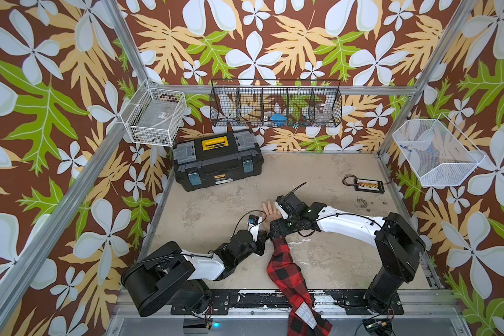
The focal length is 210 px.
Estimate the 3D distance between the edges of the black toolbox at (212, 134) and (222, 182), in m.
0.24
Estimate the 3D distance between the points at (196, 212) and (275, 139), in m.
0.57
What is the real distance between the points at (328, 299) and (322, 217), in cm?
37.7
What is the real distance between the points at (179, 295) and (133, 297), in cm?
13.3
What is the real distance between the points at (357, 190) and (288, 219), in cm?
47.0
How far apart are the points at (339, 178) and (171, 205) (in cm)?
85.6
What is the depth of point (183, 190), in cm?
105.5
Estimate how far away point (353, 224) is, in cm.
53.7
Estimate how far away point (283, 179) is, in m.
1.10
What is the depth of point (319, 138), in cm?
119.8
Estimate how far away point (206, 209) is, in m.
1.00
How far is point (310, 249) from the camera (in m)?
0.88
